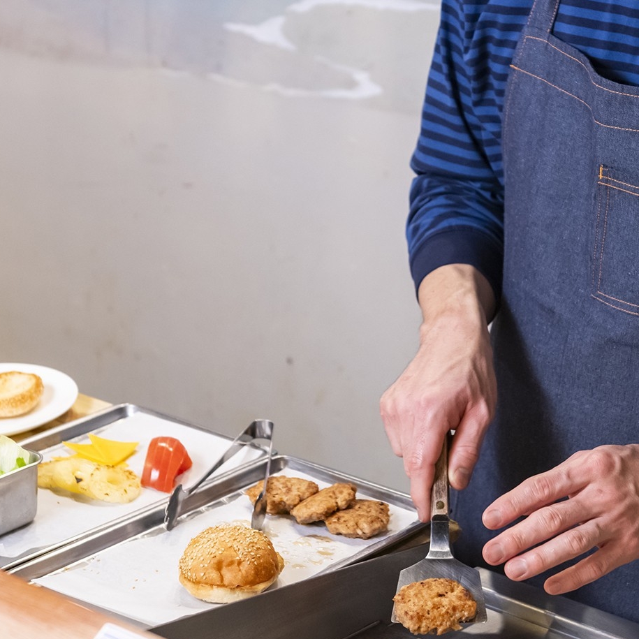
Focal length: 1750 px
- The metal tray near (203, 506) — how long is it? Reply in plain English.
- Maybe 0.40 m.
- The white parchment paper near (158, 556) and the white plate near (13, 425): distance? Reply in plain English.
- Best guess: 0.35 m.
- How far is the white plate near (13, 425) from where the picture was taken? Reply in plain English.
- About 1.98 m.
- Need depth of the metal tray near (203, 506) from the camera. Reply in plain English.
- The metal tray near (203, 506) sits about 1.80 m away.
